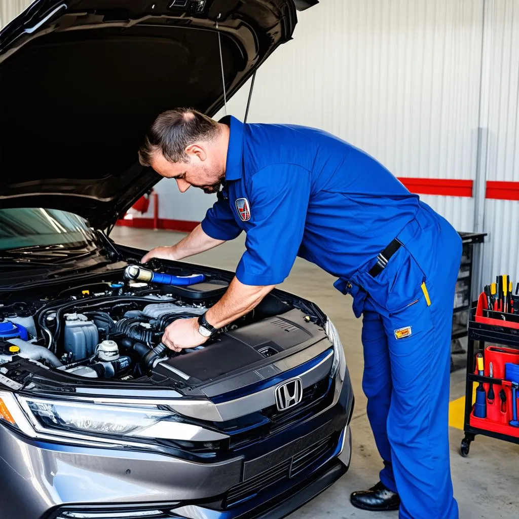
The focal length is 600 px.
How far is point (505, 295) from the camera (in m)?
2.832
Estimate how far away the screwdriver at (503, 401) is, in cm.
272.1
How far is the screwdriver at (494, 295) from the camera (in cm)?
291.6
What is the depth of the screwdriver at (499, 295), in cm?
285.0
